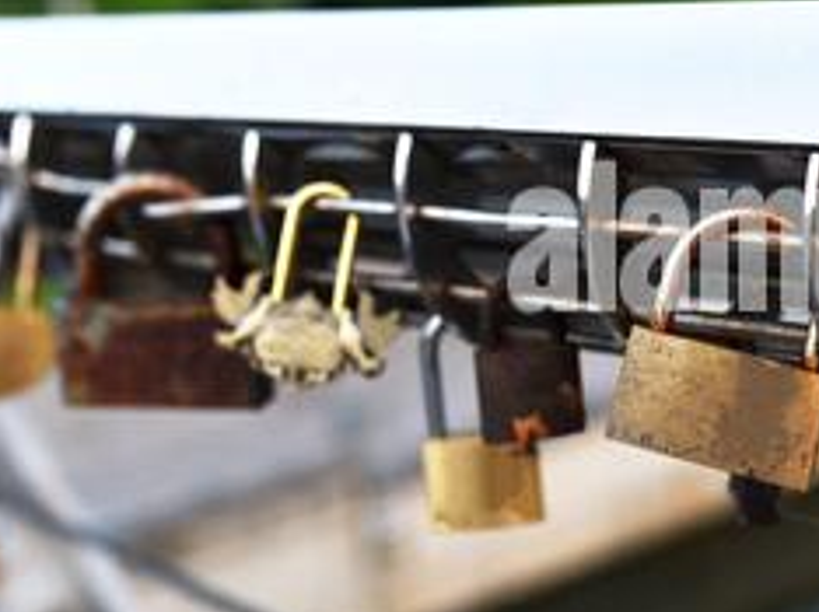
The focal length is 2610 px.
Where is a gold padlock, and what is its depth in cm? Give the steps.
Pixel: (719, 386)
Endpoints: (656, 292), (799, 491)
Apparent size = √((799 - 656)² + (491 - 292)²) = 245 px
Real size ≈ 4.7 cm
Depth = focal length · real size / apparent size = 2610 · 4.7 / 245 = 50.1 cm
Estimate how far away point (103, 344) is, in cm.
61.5
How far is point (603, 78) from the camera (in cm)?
51.5
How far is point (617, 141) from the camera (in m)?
0.51
